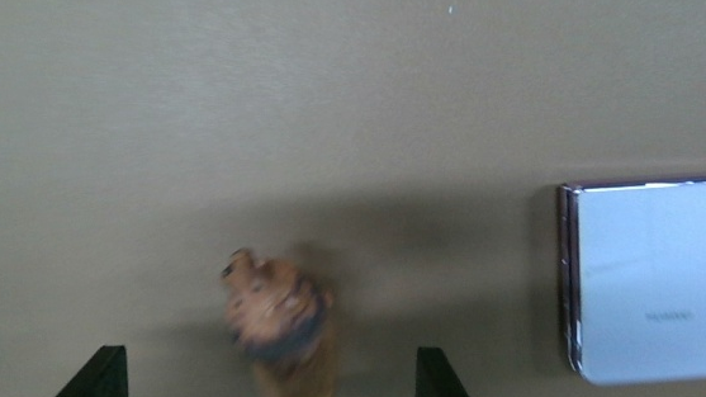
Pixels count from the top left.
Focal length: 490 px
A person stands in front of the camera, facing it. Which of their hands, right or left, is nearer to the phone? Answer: Left
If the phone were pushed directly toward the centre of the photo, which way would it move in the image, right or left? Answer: Left
